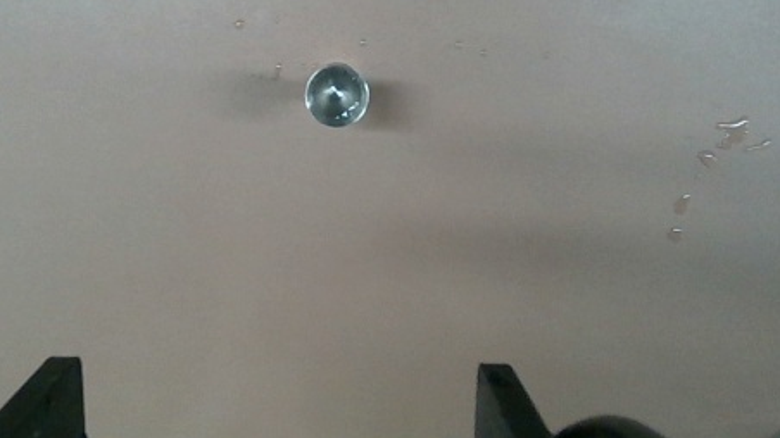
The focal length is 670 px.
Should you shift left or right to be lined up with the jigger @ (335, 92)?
Should be right.
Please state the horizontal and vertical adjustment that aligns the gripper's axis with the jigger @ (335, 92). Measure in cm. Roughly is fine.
It's 2 cm to the right and 7 cm up in the gripper's frame.
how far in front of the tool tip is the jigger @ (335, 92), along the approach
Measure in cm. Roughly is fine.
It's 36 cm.
